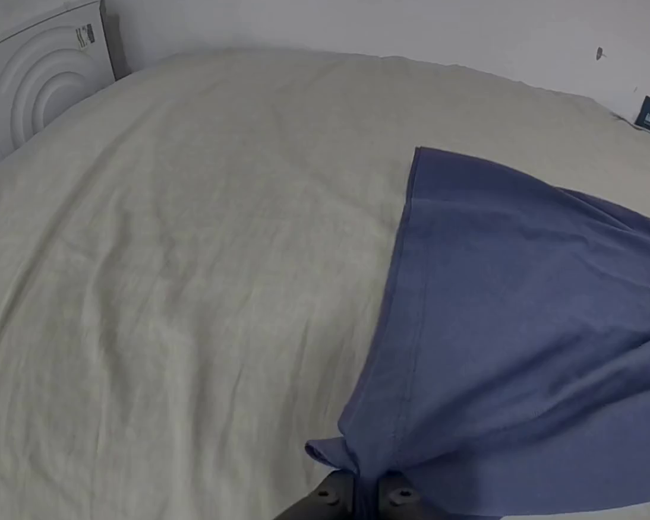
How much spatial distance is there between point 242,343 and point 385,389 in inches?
3.63

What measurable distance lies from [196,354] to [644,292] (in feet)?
1.211

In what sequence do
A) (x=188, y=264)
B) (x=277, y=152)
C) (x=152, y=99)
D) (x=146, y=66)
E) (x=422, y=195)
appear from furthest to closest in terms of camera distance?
(x=146, y=66) > (x=152, y=99) > (x=277, y=152) > (x=422, y=195) > (x=188, y=264)

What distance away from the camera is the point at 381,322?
20.5 cm

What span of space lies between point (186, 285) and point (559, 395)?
0.263 metres

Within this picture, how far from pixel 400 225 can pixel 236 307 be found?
142 millimetres

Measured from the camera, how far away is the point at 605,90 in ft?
2.455

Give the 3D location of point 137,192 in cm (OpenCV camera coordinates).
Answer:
(-20.3, -8.1, 33.2)

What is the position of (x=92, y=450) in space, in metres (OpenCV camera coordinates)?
(-0.146, 0.105, 0.151)

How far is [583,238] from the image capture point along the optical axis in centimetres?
25.1

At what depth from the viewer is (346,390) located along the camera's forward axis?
0.178 m

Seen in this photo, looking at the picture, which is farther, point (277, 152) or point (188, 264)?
point (277, 152)

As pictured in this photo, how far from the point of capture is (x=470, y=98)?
1.801 feet

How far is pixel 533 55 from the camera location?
0.777m

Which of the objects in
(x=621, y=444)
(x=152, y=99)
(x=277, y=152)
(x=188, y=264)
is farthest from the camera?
(x=152, y=99)

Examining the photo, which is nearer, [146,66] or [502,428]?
[502,428]

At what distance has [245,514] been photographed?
0.130 meters

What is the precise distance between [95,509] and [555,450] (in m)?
0.269

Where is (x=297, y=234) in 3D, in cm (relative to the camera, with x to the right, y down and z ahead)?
(-2.2, -2.1, 27.1)

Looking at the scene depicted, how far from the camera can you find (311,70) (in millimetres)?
655

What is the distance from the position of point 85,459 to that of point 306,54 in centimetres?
97.0

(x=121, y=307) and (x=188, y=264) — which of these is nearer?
(x=121, y=307)

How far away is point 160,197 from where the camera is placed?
321mm
